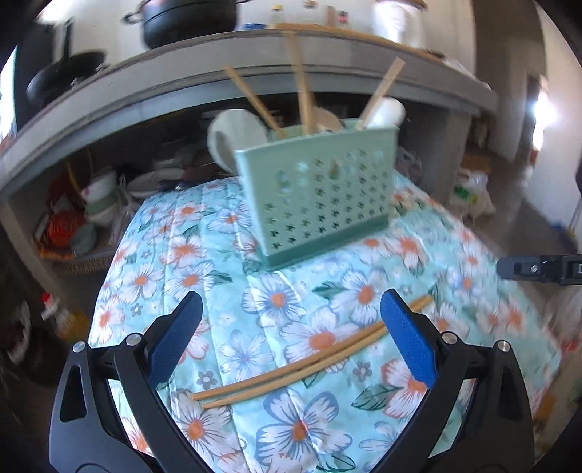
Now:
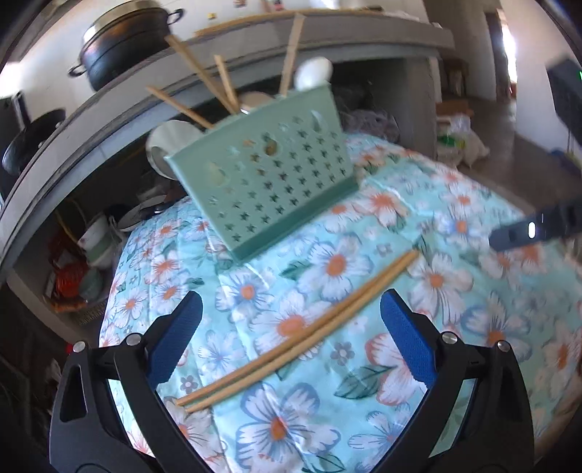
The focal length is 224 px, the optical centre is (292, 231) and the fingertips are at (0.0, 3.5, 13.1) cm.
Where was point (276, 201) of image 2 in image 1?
[321, 220]
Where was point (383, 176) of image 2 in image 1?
[411, 221]
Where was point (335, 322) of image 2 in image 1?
[360, 344]
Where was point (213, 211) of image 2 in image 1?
[265, 215]
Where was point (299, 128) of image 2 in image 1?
[362, 161]
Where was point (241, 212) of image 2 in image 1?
[289, 223]
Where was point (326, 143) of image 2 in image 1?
[377, 181]
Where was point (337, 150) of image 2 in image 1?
[384, 189]
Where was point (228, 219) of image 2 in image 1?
[275, 227]
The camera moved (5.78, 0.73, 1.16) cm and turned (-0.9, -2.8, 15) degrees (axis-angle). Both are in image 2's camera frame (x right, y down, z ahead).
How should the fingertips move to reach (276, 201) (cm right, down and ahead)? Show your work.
Match in image 1: (321, 220)
Lens distortion: small
Corrected for the turn = (321, 220) rotated by (0.9, 2.8, -15) degrees = (328, 208)
Parallax in x = 328 − 276 = 52 px
Pixels from centre = 328 − 292 = 36 px
Depth = (focal length × move right − pixels from centre × move ahead) ÷ parallax = (224 × 5.78 − 36 × 1.16) ÷ 52 = (1294.72 − 41.76) ÷ 52 = 1252.96 ÷ 52 = 24.1 cm
Right of the camera = (x − centre x) × depth ÷ focal length = (276 − 292) × 24.1 ÷ 224 = -1.7 cm
Down from the camera = (y − centre y) × depth ÷ focal length = (201 − 231) × 24.1 ÷ 224 = -3.2 cm
From the fingertips = (right, down, depth) − fingertips = (-1.7, -3.2, 24.1) − (0.0, 3.5, 13.1) = (-1.7, -6.7, 11.0) cm
Between the fingers? no
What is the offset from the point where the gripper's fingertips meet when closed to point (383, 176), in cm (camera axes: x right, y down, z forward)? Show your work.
Match in image 1: (411, 221)
Lens distortion: too large to triangulate
Estimated depth ≈ 28.3 cm
Right of the camera ≈ 12.6 cm
Down from the camera ≈ -7.5 cm
From the fingertips = (right, down, depth) − fingertips = (12.6, -7.5, 28.3) − (0.0, 3.5, 13.1) = (12.6, -11.0, 15.2) cm
Between the fingers? no
